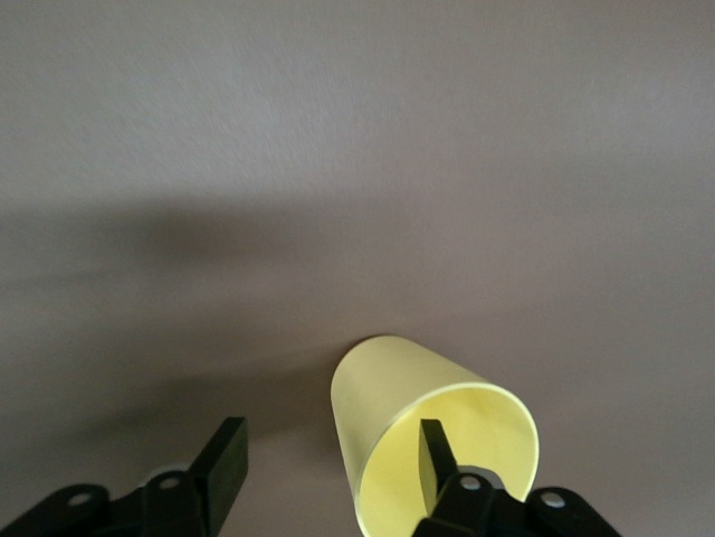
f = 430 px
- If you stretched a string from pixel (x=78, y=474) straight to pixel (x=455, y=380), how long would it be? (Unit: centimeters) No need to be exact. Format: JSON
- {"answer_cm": 18}
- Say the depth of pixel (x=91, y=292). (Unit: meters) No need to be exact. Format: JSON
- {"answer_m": 0.19}
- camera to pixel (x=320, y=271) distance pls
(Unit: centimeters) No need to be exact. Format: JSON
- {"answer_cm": 21}
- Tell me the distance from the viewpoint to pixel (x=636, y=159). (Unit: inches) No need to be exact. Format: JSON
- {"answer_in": 10}
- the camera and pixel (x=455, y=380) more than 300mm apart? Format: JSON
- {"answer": false}
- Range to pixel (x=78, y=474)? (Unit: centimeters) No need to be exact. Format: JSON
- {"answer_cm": 20}
